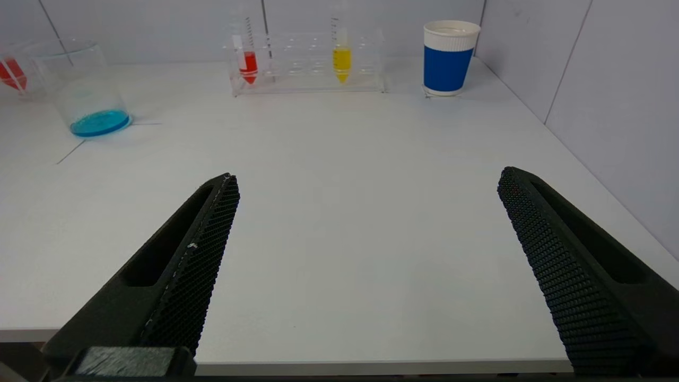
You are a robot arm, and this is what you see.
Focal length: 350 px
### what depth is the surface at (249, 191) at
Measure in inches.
Roughly 14.0 inches

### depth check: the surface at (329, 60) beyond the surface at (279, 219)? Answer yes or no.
Yes

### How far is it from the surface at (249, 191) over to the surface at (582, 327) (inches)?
Roughly 12.5 inches

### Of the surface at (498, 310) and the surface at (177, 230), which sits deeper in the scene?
The surface at (498, 310)

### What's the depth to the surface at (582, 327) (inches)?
Roughly 3.1 inches

